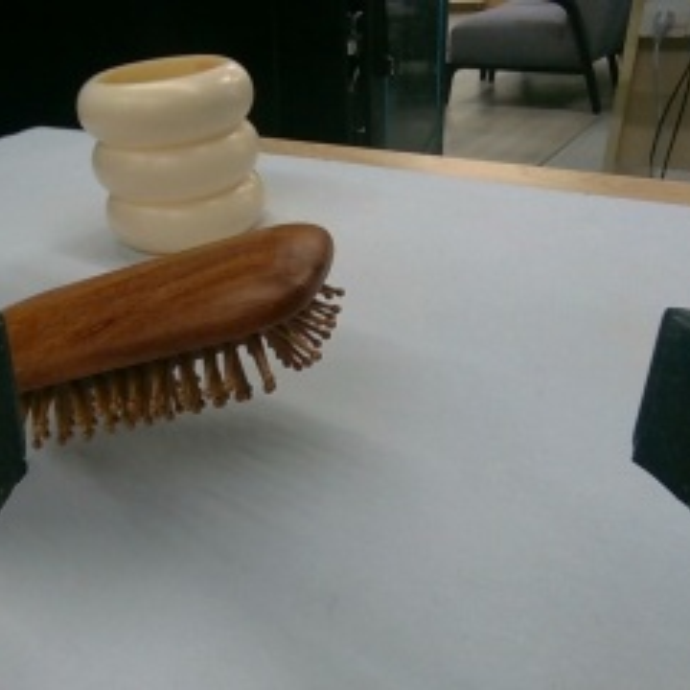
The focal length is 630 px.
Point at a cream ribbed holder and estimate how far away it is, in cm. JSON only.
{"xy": [165, 107], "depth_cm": 33.3}
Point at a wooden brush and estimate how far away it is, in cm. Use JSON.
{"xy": [133, 337], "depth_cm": 17.0}
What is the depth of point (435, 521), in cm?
19.4
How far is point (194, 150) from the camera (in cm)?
35.1
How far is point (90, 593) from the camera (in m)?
0.185
